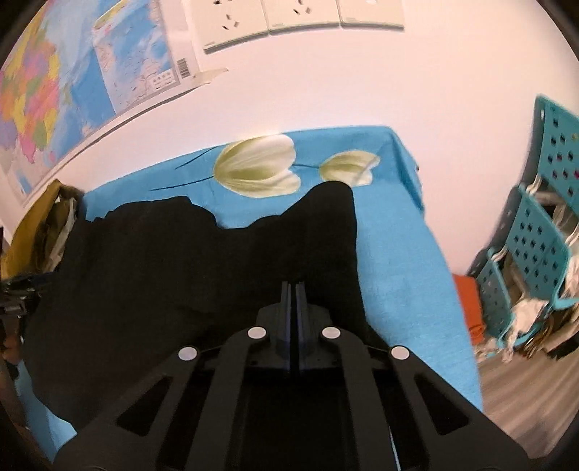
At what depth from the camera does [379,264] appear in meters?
0.17

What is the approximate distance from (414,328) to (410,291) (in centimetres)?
3.0

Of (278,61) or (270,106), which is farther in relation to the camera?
(270,106)

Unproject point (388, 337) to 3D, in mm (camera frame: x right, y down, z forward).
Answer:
(63, 67, 128)

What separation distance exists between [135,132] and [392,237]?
37.9 cm

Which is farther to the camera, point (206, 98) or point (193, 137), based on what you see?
point (193, 137)

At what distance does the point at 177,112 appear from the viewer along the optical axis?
24.7cm

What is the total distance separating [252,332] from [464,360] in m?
0.14

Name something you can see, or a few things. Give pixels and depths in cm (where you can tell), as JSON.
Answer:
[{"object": "sheet", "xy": [398, 253], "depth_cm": 17.1}, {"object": "map", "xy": [54, 73]}, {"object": "orange cloth", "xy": [468, 300], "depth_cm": 45.7}, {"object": "coat", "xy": [180, 253]}]

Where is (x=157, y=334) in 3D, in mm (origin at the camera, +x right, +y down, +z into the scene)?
(-86, 64, 115)

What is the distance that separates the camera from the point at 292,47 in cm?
19.2

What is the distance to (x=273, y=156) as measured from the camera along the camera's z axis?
0.940ft

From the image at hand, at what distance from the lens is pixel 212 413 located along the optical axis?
0.137ft

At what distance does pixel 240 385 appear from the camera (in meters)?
0.05

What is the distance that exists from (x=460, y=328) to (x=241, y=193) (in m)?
0.31

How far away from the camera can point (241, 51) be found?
19.4 centimetres

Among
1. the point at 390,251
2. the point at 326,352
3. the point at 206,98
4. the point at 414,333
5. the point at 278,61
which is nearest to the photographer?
the point at 326,352

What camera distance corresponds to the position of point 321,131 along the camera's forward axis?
269mm
